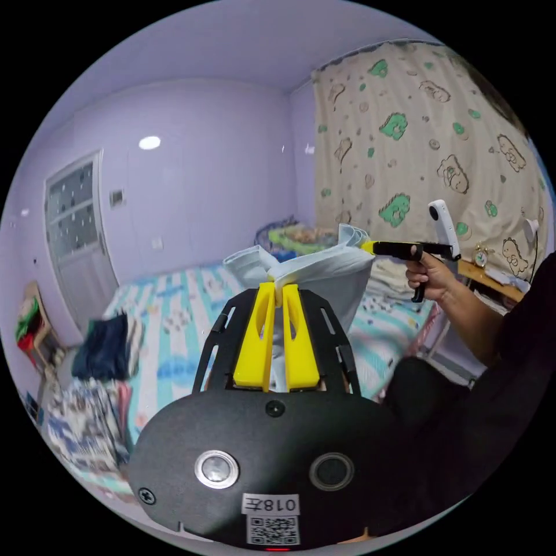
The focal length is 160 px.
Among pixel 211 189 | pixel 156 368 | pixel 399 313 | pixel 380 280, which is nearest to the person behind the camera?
pixel 156 368

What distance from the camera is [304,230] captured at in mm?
1597

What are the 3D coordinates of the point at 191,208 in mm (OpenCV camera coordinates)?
(-863, -721, 1325)

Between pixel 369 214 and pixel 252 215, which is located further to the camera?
pixel 252 215

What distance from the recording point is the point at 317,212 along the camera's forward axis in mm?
1526

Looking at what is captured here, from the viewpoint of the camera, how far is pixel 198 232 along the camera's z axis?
1444 millimetres

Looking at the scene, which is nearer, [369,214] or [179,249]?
[369,214]

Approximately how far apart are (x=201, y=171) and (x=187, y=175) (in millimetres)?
140

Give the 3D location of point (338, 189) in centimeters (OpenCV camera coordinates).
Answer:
(50.8, -84.1, 125.8)

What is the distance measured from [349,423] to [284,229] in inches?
69.85

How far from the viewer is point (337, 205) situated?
1335 mm

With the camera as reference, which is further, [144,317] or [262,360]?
[144,317]

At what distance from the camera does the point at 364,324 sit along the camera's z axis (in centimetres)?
67.5

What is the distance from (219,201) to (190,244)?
20.40 inches

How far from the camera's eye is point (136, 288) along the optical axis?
1.08 metres

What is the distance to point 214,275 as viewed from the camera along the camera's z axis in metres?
1.30

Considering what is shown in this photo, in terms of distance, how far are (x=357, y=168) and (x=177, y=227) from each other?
1.66 meters

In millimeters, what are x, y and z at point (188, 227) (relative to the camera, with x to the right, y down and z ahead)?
(-899, -538, 1374)

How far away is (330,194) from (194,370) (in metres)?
1.61

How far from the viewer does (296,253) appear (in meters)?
1.29

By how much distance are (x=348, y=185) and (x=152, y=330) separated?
168.8 cm

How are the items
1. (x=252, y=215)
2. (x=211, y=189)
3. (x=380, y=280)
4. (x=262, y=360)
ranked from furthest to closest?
1. (x=252, y=215)
2. (x=211, y=189)
3. (x=380, y=280)
4. (x=262, y=360)

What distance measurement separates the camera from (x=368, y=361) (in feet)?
1.60
